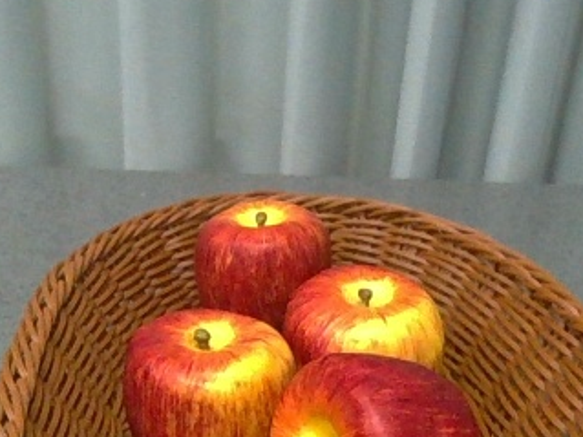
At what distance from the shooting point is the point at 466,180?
0.69 meters

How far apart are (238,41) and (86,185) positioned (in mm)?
182

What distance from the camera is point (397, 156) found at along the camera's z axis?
673 mm

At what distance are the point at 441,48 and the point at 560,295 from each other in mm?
348

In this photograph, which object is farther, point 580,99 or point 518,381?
point 580,99

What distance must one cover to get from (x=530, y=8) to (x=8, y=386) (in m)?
0.52

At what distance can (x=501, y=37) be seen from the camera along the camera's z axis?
65.6 centimetres

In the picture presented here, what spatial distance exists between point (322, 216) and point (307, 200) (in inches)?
0.50

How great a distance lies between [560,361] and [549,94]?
394 mm

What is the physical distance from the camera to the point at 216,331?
281 millimetres

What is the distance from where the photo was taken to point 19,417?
0.23m

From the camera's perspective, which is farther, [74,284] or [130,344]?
[74,284]

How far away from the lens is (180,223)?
398 mm

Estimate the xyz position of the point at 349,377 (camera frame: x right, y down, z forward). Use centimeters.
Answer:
(1.9, 5.1, 23.3)

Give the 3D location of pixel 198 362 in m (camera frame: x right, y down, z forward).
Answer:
(-0.034, 0.053, 0.261)

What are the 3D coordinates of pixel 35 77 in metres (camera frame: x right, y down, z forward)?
(-0.229, -0.125, 0.651)

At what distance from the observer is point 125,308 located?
1.184ft

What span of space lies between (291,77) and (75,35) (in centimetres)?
19.6

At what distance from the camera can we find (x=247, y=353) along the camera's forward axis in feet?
0.88

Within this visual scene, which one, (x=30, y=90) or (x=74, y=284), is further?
(x=30, y=90)

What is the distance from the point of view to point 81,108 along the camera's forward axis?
68.1 centimetres

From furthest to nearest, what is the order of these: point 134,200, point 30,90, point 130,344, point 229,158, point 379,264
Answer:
point 229,158
point 30,90
point 134,200
point 379,264
point 130,344

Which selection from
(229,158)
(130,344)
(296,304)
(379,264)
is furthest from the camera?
(229,158)
